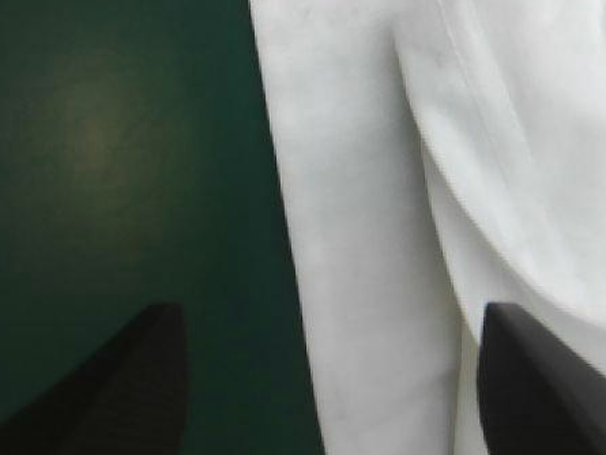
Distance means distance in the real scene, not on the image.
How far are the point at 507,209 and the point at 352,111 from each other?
0.151ft

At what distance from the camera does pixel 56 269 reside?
0.195 metres

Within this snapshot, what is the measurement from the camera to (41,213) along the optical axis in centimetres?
18.9

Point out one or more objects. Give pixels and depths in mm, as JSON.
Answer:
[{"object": "T-shirt", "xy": [554, 124], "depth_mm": 153}]

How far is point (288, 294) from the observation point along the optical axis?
19.1 centimetres

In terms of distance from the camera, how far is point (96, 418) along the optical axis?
0.083 meters

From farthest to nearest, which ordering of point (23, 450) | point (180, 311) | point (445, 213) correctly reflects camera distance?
point (445, 213), point (180, 311), point (23, 450)

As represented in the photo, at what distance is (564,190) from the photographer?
157mm

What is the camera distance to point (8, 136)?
18.3 centimetres

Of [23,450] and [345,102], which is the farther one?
[345,102]

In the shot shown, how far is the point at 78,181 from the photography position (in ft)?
0.608

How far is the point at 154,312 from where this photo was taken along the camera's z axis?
113 millimetres

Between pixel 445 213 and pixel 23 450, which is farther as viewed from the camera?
pixel 445 213

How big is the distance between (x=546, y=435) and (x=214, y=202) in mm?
114

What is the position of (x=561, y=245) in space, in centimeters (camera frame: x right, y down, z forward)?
(6.1, 0.4, 15.9)

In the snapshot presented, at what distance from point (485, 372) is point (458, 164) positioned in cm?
5.5

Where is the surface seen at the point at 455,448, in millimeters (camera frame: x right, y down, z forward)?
(43, 62, 193)
